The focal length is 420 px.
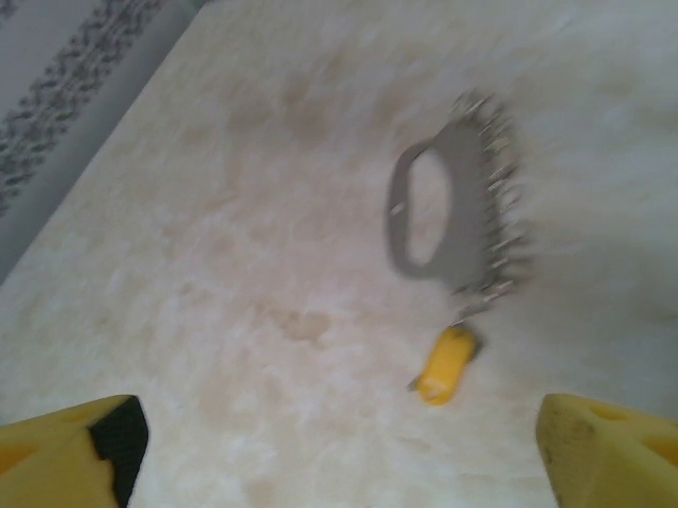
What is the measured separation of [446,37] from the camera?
15.30 inches

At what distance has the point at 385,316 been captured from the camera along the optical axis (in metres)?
0.287

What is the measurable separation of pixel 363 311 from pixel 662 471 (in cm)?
23.7

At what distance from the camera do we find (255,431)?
291mm

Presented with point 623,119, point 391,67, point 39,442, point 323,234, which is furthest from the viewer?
point 391,67

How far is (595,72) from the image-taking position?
0.298 meters

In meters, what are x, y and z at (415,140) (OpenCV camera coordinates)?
(0.064, -0.099, 0.348)

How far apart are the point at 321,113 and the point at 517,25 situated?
0.192 meters

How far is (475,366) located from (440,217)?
0.362 feet

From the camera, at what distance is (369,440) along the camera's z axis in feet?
0.830

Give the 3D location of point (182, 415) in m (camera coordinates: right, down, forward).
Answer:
(-0.124, 0.124, 0.327)

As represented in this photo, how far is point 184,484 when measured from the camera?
298 millimetres

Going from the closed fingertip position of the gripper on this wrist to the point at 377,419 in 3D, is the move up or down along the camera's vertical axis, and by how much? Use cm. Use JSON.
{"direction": "down", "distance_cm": 6.4}

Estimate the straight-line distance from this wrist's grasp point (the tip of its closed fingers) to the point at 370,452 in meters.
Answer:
0.177

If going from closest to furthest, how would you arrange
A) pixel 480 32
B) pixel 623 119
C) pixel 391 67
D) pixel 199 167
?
pixel 623 119 < pixel 480 32 < pixel 391 67 < pixel 199 167

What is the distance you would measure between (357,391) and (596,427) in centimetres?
20.8

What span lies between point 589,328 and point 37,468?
0.809ft

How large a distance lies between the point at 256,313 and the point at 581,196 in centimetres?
24.9

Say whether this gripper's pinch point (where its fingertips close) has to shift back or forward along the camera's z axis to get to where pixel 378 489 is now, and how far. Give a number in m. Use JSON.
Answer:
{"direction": "forward", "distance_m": 0.144}

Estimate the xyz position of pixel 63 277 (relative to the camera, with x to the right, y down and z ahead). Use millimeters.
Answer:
(-344, 24, 514)

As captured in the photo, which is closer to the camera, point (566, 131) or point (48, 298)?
point (566, 131)

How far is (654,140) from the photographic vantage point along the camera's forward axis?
257 millimetres

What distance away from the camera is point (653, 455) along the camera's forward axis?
64mm

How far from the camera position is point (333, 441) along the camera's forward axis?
0.863ft

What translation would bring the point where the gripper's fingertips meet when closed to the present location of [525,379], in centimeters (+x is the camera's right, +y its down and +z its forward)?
(10.3, 3.2, 13.7)

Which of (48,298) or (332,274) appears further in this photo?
(48,298)
